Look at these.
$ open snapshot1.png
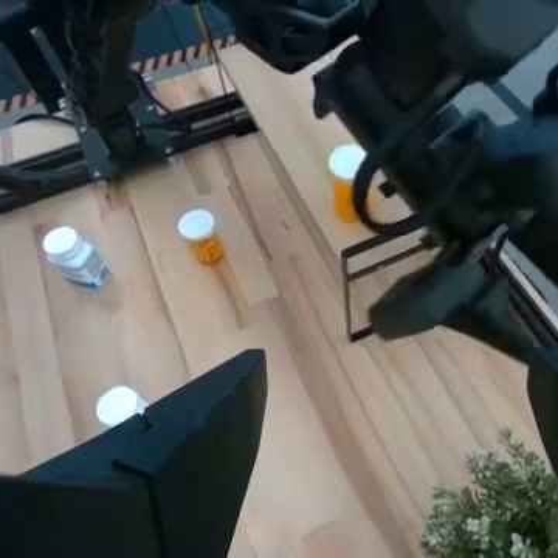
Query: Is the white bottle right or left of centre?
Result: left
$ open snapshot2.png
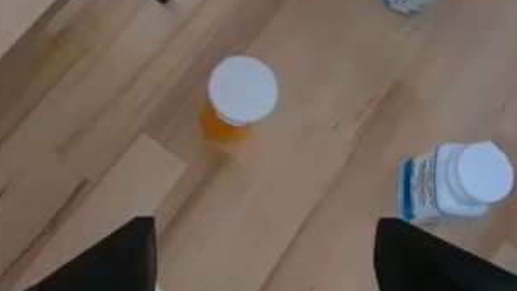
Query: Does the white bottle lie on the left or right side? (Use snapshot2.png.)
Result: right
